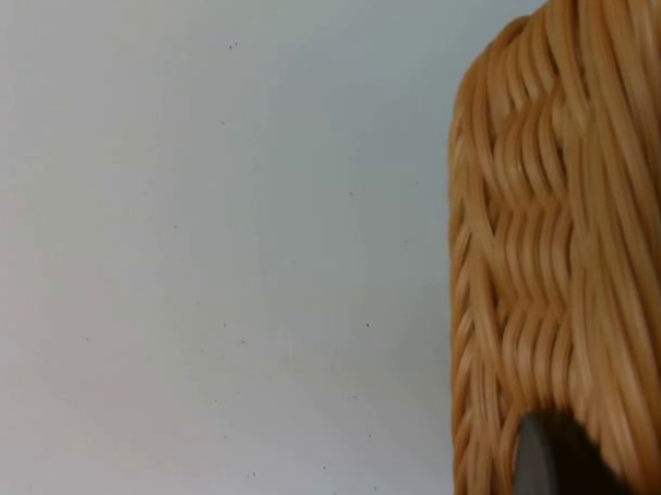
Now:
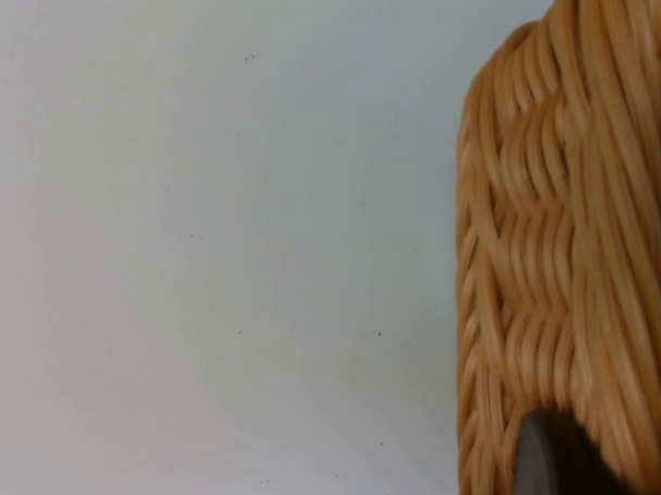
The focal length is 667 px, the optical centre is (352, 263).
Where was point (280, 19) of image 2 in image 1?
[273, 13]
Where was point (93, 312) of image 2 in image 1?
[85, 309]
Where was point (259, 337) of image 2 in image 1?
[253, 333]
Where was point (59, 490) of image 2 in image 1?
[52, 488]
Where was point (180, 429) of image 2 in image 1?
[174, 426]
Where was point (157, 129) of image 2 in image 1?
[149, 124]
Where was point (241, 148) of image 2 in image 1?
[234, 144]
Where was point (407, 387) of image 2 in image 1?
[403, 383]
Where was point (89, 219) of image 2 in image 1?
[81, 216]
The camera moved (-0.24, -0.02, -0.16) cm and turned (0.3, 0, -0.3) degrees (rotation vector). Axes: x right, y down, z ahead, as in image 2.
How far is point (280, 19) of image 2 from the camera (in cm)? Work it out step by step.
In image 1: (273, 13)
Lens distortion: small
Without the rotation = (273, 13) rotated by (-0.3, 0, 0.3) degrees = (274, 17)
Disparity in x = 274 - 280 = -6 px, too small to triangulate
Depth: about 31.0 cm
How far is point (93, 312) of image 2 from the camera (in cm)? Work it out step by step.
In image 1: (85, 309)
Lens distortion: small
Without the rotation = (85, 309) rotated by (-0.3, 0, 0.3) degrees = (85, 311)
Disparity in x = 85 - 93 = -8 px, too small to triangulate
Depth: about 25.4 cm
